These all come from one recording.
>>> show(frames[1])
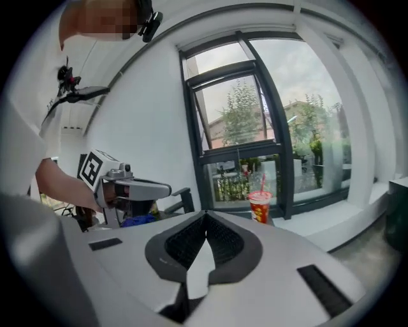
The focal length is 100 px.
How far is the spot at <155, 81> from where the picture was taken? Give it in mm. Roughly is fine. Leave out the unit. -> 685
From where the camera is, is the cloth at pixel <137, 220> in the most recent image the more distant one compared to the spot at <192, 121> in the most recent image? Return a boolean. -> false
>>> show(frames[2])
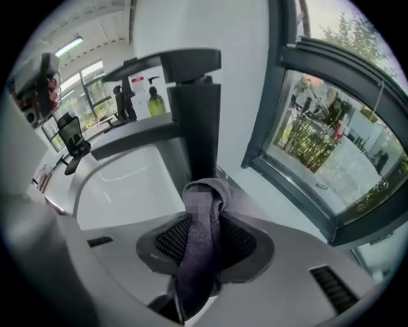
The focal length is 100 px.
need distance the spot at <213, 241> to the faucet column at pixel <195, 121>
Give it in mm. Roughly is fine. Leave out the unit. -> 123
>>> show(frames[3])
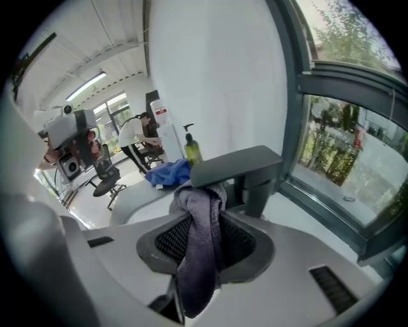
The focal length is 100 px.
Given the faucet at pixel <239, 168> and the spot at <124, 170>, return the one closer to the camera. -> faucet at pixel <239, 168>
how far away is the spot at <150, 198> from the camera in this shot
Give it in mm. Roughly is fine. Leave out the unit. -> 322
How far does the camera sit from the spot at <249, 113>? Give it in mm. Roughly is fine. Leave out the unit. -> 237
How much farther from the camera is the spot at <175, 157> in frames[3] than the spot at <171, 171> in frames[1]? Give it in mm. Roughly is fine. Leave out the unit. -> 1219
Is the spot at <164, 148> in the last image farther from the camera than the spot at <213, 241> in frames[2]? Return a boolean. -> true
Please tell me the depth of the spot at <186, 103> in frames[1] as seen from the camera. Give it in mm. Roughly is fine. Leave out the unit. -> 814
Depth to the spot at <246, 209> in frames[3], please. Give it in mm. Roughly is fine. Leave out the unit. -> 120
